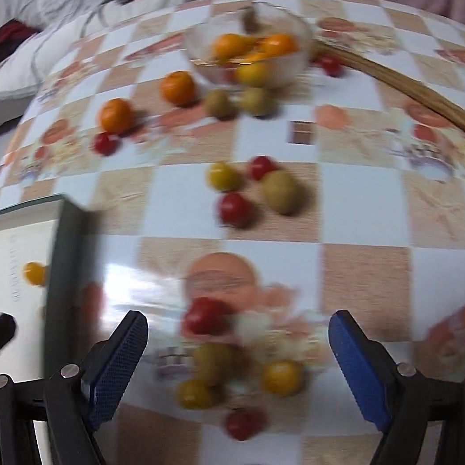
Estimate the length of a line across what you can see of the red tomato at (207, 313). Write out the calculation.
Actual size ≈ 2.3 cm
Edges: (203, 334), (211, 298)
Size in pixels = √((211 - 203)² + (334 - 298)²) = 37 px
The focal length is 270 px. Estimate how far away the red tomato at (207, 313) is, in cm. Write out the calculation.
Depth = focal length · actual size / size in pixels = 270 · 2.3 / 37 = 16.8 cm
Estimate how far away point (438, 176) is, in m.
0.173
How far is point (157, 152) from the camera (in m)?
0.226
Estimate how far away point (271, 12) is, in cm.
21.4
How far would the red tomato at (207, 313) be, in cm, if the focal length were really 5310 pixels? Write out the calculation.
Depth = focal length · actual size / size in pixels = 5310 · 2.3 / 37 = 330.1 cm
